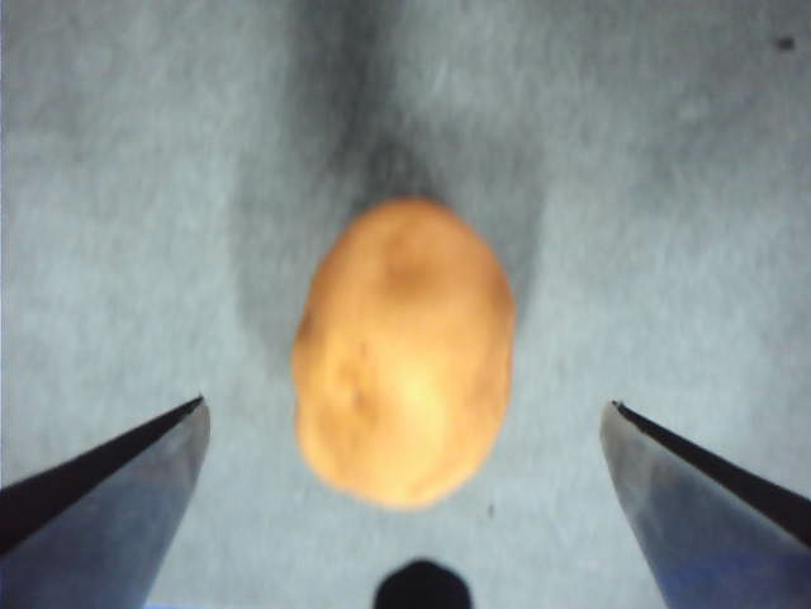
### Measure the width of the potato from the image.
62mm.

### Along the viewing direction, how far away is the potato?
139mm.

